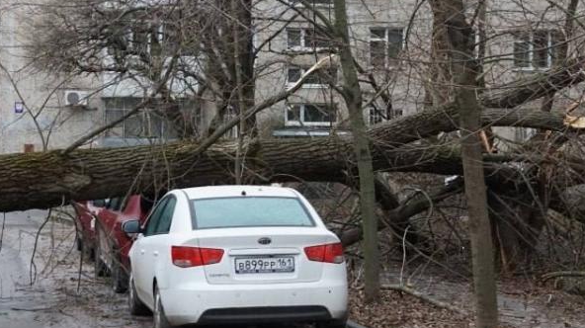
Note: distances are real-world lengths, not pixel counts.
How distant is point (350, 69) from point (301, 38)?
3.29 meters

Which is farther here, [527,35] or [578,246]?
[578,246]

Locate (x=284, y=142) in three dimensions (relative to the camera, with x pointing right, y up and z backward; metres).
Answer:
(-0.11, 0.28, -15.26)

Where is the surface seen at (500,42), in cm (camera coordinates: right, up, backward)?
(255, 149, -1420)

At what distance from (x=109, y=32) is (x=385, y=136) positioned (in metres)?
4.66

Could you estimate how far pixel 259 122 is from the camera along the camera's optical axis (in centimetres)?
2178

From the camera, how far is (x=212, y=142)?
1453 centimetres

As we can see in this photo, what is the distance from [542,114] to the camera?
14.4 meters

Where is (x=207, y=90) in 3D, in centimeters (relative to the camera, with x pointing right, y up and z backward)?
(-142, 122, -1900)

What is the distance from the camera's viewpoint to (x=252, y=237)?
10329 mm

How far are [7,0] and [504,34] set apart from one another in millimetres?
31636

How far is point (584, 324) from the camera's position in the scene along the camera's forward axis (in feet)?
40.6

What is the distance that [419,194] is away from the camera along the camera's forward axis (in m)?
16.0

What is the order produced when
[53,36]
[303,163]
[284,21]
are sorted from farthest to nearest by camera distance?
[53,36] → [303,163] → [284,21]

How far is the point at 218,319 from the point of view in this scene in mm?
10279

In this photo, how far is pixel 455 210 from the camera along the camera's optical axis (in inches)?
654

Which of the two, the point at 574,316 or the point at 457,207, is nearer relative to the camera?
the point at 574,316

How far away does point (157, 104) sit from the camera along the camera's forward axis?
17.0 meters

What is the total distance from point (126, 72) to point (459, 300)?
803 centimetres

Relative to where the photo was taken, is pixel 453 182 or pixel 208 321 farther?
pixel 453 182

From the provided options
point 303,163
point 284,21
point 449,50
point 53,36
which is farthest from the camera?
point 53,36

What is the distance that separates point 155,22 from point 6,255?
30.3 feet

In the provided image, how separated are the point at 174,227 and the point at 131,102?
14.1 meters
